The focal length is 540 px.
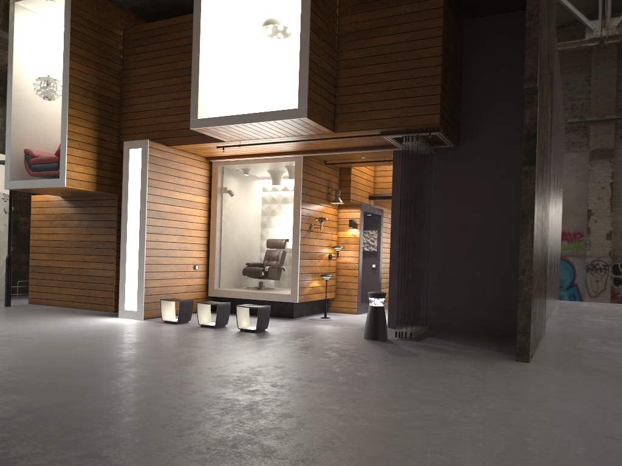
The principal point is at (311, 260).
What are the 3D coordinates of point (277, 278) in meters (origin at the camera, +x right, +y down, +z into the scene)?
(-0.69, 0.40, 11.21)

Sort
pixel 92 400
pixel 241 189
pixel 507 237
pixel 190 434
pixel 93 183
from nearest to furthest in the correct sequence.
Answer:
pixel 190 434 < pixel 92 400 < pixel 507 237 < pixel 93 183 < pixel 241 189

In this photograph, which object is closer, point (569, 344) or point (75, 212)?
point (569, 344)

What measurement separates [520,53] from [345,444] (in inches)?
285

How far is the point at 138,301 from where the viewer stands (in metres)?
9.22

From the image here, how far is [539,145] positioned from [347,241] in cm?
518

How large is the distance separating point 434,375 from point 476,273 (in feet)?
11.5

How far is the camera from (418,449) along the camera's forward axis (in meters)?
3.32

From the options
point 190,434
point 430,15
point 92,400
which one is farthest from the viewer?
point 430,15

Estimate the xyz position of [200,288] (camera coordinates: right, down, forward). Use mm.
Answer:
(-2166, 563, 10571)

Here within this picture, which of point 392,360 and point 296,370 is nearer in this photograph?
point 296,370

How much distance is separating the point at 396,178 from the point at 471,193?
128 cm

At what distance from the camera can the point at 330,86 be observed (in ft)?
26.2

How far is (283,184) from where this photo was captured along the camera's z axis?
11.9 meters

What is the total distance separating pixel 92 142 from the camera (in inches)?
377

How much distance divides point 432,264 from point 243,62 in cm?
468

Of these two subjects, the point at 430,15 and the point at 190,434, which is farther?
the point at 430,15

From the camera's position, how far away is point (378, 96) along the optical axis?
7.84 meters

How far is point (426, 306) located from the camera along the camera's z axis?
8.56 m

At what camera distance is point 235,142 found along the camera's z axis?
912 centimetres

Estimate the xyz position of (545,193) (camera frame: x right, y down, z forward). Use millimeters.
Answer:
(3507, -999, 8057)

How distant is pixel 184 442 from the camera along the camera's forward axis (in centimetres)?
333

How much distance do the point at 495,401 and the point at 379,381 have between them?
1.08 metres
